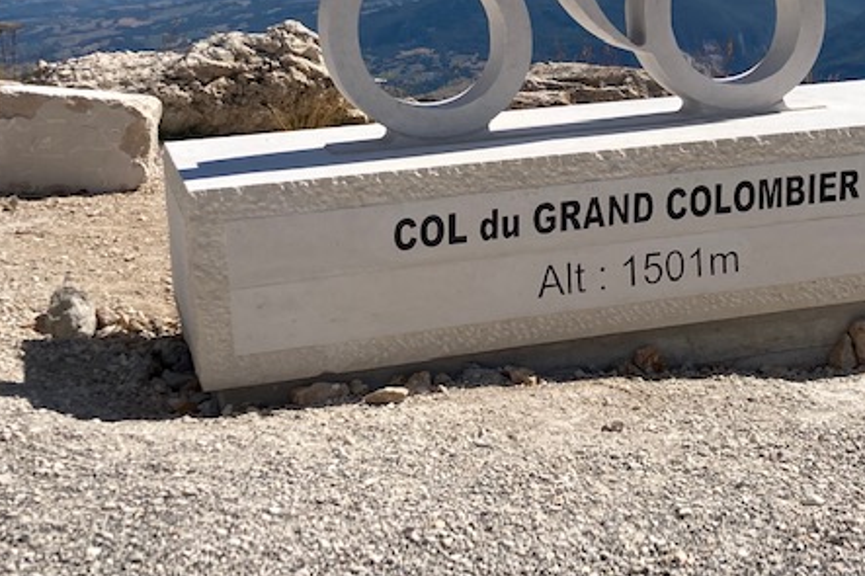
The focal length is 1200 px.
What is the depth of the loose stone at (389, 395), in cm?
563.7
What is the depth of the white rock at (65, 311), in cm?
648.8
